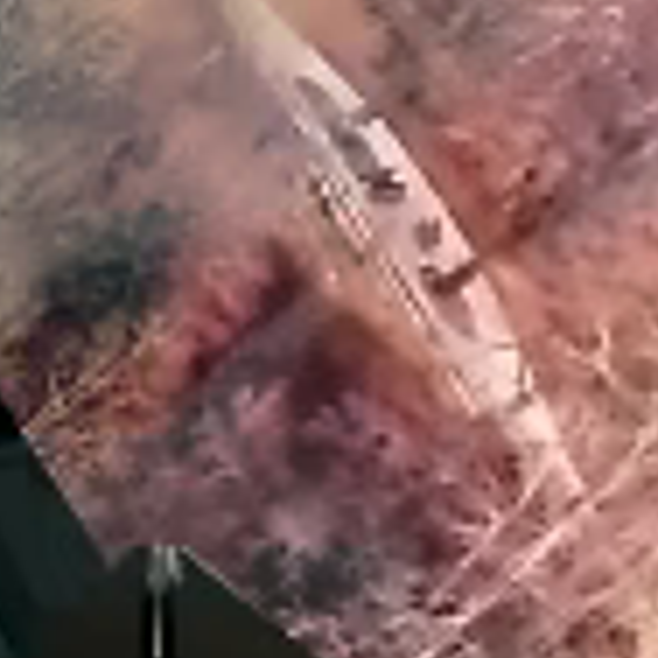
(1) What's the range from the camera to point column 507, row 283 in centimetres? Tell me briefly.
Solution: About 42.1 centimeters from the camera.
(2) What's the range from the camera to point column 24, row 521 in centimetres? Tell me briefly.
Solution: About 44.8 centimeters from the camera.
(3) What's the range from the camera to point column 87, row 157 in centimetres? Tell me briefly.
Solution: About 47.3 centimeters from the camera.
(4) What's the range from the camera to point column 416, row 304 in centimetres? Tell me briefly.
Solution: About 42.7 centimeters from the camera.
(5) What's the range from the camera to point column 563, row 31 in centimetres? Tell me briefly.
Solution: About 43.8 centimeters from the camera.
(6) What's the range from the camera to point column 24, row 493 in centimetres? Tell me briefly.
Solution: About 45.1 centimeters from the camera.
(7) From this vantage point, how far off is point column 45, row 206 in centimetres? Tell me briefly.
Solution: 47.2 centimeters or so.
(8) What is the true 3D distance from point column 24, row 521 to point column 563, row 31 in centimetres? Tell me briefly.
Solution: ~19.9 centimeters
